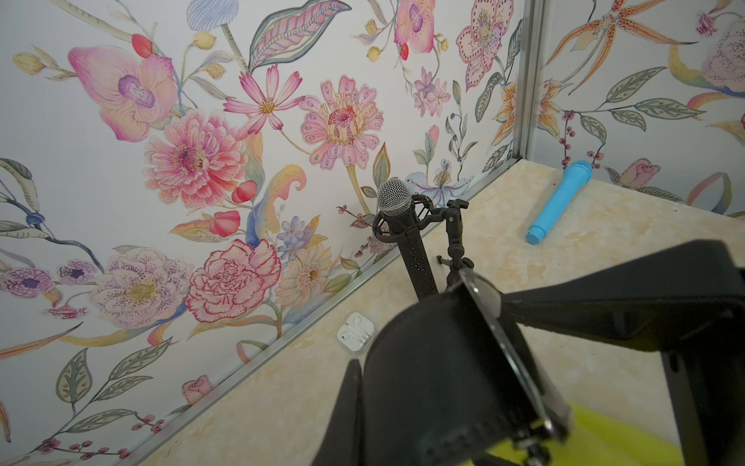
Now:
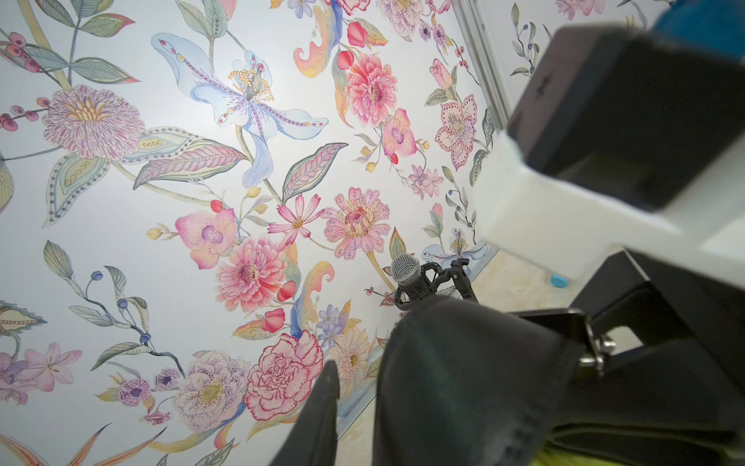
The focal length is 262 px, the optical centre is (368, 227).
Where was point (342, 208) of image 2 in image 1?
[328, 102]
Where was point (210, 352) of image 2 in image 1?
[139, 248]
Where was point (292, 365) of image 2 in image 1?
[245, 273]
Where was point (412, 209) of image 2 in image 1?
[408, 125]
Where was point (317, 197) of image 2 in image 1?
[297, 76]
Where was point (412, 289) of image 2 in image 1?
[398, 222]
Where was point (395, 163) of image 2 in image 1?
[403, 58]
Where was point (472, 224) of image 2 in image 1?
[461, 158]
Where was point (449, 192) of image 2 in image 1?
[451, 116]
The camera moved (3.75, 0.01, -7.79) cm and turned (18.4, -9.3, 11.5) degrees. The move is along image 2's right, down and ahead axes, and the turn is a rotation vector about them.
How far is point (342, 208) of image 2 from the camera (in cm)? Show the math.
Same point in image 1: (328, 102)
Lens distortion: small, but non-square pixels can throw off triangulation
Depth by eye ≈ 52.1 cm
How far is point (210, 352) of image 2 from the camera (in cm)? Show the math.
Same point in image 1: (139, 248)
Lens distortion: small, but non-square pixels can throw off triangulation
Depth by eye ≈ 42.5 cm
